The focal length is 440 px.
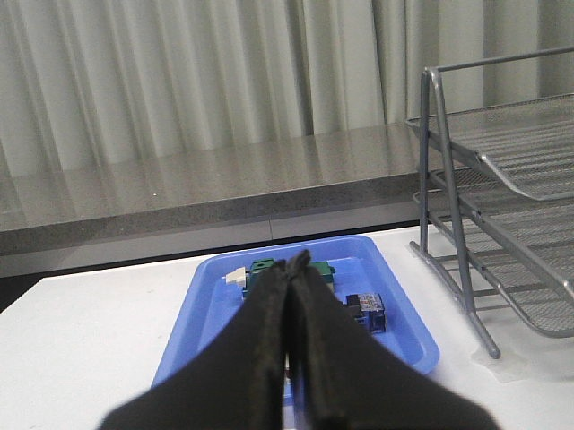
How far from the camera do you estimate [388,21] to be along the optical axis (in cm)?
121.4

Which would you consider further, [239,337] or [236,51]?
[236,51]

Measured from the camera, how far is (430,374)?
1.346 feet

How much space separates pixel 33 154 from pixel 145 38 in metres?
0.499

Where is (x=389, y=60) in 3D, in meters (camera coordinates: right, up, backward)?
(0.289, 0.382, -1.251)

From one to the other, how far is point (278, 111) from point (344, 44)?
10.54 inches

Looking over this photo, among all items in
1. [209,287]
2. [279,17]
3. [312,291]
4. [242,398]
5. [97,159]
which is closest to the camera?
[242,398]

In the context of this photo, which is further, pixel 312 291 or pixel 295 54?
pixel 295 54

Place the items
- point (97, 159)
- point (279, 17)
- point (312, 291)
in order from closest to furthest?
point (312, 291)
point (279, 17)
point (97, 159)

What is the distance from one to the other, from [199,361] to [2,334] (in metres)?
0.676

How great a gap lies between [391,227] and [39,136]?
3.697 feet

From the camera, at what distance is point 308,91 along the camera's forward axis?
129.7cm

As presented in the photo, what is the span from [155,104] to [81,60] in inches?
9.41

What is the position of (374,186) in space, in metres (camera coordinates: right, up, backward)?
(0.145, 0.014, -0.737)

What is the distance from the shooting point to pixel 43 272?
31.23 inches

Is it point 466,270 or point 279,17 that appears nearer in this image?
point 466,270

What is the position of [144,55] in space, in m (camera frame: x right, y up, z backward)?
(-0.409, 0.399, -1.266)

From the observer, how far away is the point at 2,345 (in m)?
0.583

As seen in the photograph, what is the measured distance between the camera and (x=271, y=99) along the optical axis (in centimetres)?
131.8

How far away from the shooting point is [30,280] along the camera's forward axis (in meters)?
0.797

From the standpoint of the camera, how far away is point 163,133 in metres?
1.333

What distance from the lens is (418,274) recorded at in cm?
59.2

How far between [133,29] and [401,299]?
1112mm
